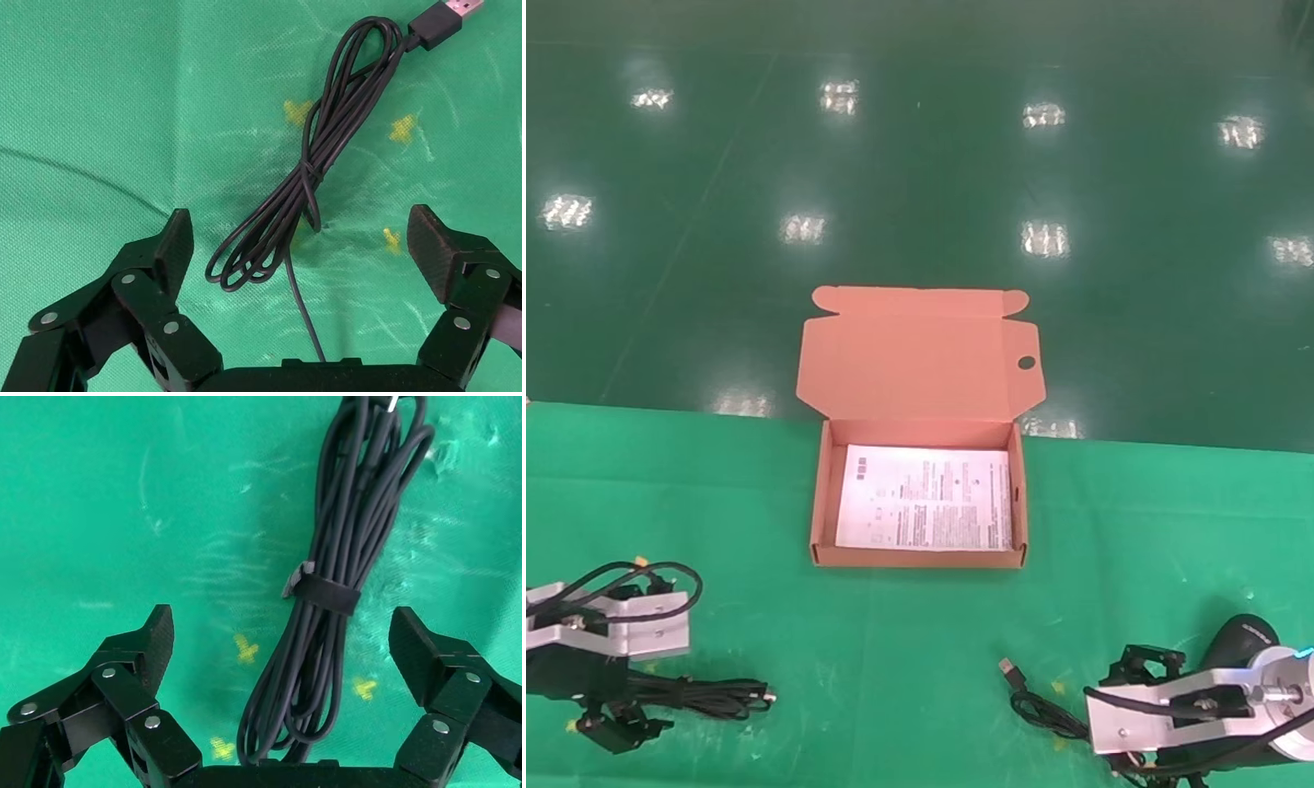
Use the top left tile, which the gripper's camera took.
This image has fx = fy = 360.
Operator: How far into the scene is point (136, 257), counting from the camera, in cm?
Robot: 11.4 centimetres
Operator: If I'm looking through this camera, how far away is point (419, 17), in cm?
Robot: 15.9 centimetres
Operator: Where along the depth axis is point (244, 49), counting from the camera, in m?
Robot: 0.167 metres
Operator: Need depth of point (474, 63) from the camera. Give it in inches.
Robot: 7.1 inches
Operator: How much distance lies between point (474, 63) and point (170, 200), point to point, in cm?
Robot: 17.1 centimetres
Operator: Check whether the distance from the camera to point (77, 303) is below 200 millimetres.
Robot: yes
